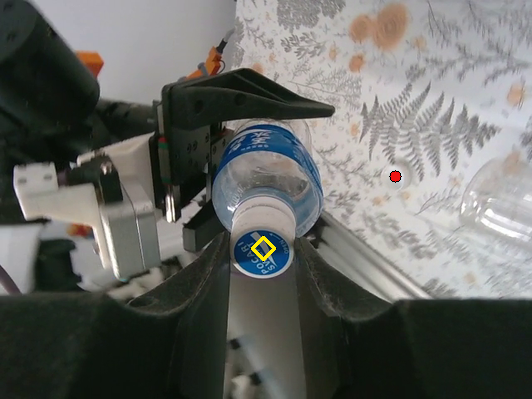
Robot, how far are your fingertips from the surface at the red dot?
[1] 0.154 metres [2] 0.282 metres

[2]

